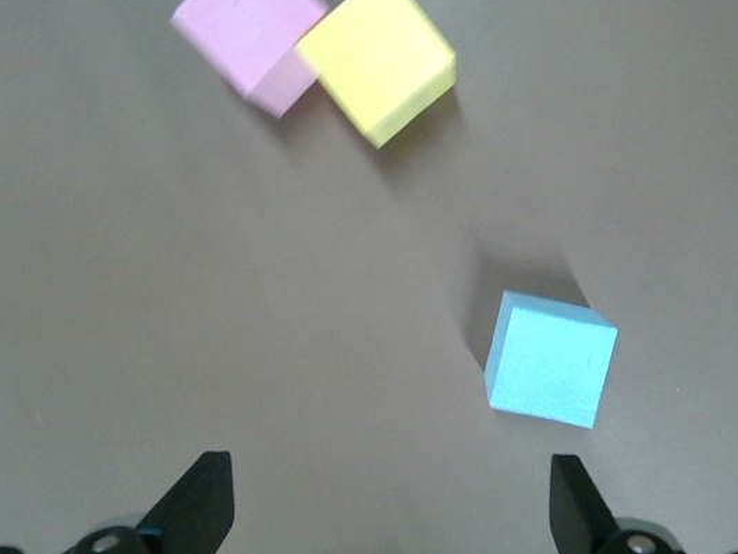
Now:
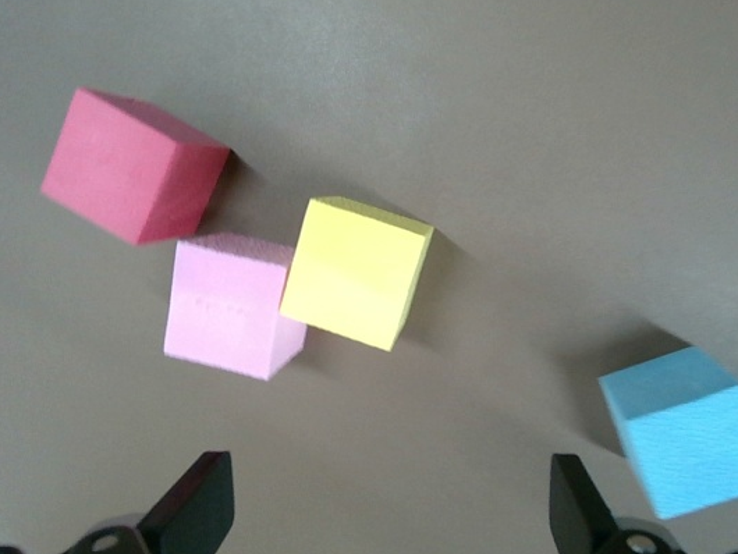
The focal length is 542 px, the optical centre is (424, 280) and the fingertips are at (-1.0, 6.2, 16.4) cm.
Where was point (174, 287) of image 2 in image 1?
out of view
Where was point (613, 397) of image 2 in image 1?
[506, 309]
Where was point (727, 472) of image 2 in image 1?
[563, 395]
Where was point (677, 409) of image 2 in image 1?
[558, 321]
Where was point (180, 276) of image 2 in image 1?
out of view
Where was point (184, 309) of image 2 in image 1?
out of view
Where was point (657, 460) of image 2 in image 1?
[518, 354]
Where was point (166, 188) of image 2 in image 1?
out of view
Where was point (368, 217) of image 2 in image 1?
[415, 10]
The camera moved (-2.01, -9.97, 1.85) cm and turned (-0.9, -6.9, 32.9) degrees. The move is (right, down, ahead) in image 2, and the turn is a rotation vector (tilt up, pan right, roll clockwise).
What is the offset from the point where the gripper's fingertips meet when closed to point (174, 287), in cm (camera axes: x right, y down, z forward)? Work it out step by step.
Same point in image 1: out of view, so can't triangulate
Estimated depth ≈ 28.3 cm
Right of the camera ≈ -13.2 cm
Down from the camera ≈ 0.4 cm
Offset = (right, down, depth) - fingertips = (-13.2, 0.4, 28.3) - (-1.0, 6.2, 16.4) = (-12.2, -5.8, 11.9) cm
Between the fingers? no
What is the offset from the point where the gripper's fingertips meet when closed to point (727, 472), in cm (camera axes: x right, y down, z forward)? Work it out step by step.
Same point in image 1: (563, 395)
Lens distortion: small
With the camera's turn undone = (563, 395) rotated by (0.9, 6.9, -32.9) degrees = (672, 275)
Parallax in y = 275 - 472 = -197 px
Pixels from centre = 275 - 280 = -5 px
Depth = (focal length × move down - pixels from centre × move ahead) / parallax = (542 × (-9.97) - (-5) × 1.85) / (-197) = (-5403.74 - (-9.25)) / (-197) = -5394.49 / (-197) = 27.4 cm
Right of the camera ≈ 15.5 cm
Down from the camera ≈ 9.9 cm
Offset = (right, down, depth) - fingertips = (15.5, 9.9, 27.4) - (-1.0, 6.2, 16.4) = (16.5, 3.7, 11.0) cm
Between the fingers? no
